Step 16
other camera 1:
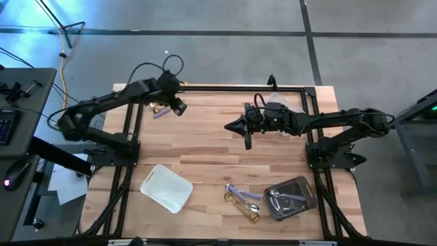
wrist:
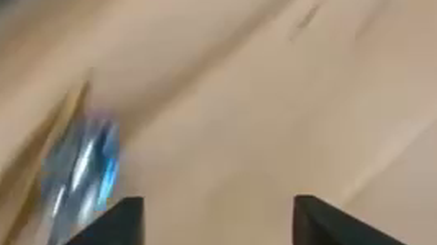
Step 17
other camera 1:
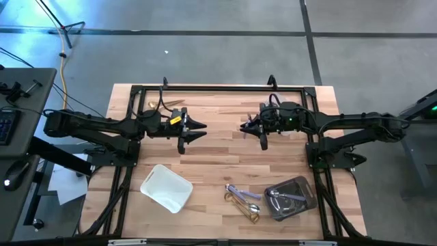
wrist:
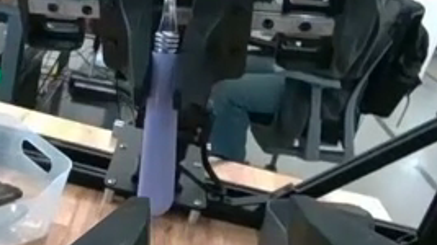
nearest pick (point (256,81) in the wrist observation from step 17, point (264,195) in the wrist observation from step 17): Point (264,195) in the wrist observation from step 17
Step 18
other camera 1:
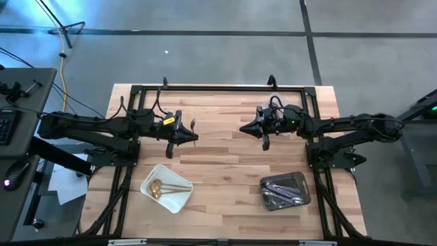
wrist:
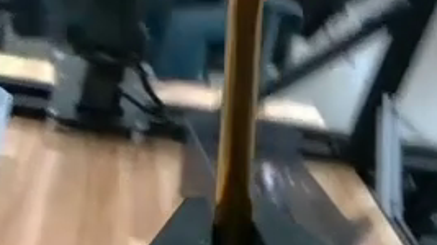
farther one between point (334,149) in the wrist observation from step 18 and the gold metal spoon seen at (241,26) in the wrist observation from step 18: Point (334,149) in the wrist observation from step 18
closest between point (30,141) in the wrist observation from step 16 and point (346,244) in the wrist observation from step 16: Point (346,244) in the wrist observation from step 16
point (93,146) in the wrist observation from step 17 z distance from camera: 29.1 inches
